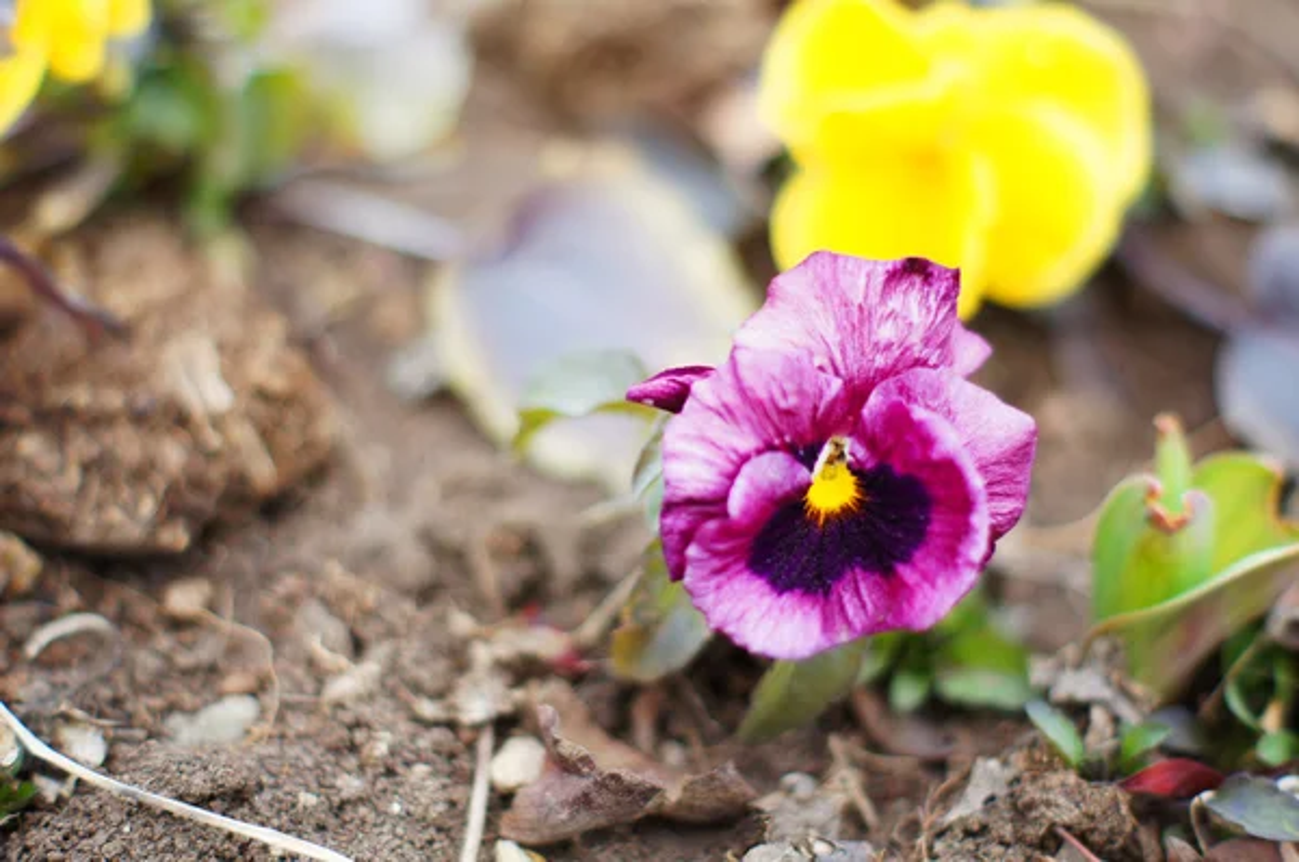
A gripper closing on the purple pansy flower near (836, 460) needs an opening of about 5.3 centimeters.
Edge to edge, the fallen leaf near (589, 304) spans 4.1 centimeters.
Out of the purple pansy flower near (836, 460) and the fallen leaf near (589, 304), closest to the camera is the purple pansy flower.
At full length, the yellow petal near (890, 213) measures close to 4.0 centimeters.
The maximum extent of the pansy petal near (854, 585) is roughly 3.8 centimeters.
